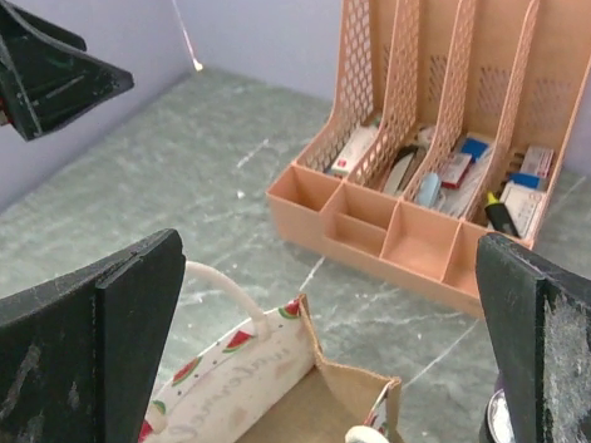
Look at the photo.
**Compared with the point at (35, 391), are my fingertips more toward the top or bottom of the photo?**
top

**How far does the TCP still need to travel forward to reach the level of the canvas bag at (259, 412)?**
5.6 centimetres

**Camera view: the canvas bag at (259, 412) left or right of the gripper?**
left

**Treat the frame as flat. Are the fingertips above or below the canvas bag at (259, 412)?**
above

